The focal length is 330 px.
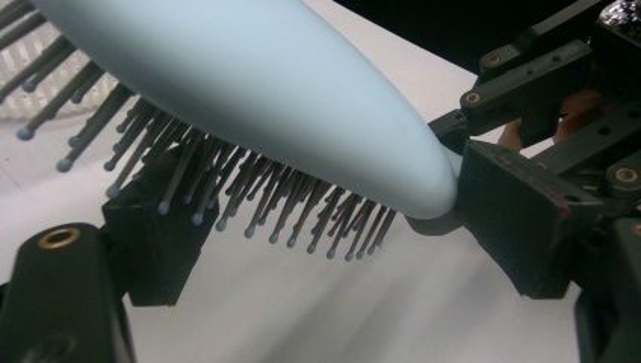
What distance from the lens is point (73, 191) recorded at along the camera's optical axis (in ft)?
0.56

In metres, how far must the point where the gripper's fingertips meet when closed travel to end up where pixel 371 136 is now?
0.04

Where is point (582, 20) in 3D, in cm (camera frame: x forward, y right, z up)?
(12.9, 10.4, 6.4)

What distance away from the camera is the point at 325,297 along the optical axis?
0.17 metres

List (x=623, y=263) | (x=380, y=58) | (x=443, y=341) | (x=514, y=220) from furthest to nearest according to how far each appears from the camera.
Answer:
(x=380, y=58) → (x=443, y=341) → (x=514, y=220) → (x=623, y=263)

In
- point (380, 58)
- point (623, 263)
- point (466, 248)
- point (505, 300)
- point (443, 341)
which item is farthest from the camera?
point (380, 58)

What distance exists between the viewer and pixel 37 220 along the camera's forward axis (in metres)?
0.16

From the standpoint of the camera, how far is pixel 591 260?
6.9 cm

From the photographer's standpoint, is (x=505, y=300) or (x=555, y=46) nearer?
(x=555, y=46)

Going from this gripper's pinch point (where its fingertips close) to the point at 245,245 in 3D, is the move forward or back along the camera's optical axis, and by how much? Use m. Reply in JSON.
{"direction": "forward", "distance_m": 0.069}

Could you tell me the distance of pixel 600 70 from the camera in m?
0.12

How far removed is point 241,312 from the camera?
15.2cm

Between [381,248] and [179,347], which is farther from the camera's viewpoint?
[381,248]

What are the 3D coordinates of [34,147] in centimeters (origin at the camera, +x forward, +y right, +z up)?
(18.5, -16.3, 2.0)

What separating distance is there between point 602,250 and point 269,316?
0.13 metres

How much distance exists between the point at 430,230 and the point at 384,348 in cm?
7.0

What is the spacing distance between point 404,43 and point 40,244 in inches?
18.58

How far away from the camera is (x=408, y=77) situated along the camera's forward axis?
38.3 cm

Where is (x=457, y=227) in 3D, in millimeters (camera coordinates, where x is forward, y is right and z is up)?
(129, 54, -18)

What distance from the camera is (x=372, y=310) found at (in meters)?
0.17

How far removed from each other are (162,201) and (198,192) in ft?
0.05

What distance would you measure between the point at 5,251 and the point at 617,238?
21.4 cm

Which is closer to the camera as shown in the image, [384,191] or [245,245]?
[384,191]

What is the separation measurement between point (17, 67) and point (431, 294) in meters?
0.26

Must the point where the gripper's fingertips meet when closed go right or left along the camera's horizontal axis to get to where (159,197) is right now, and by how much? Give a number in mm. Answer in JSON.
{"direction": "left", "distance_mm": 40}

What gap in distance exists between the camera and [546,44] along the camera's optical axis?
134 mm

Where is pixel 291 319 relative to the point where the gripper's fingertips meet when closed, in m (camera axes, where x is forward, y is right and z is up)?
(0.048, -0.019, -0.070)
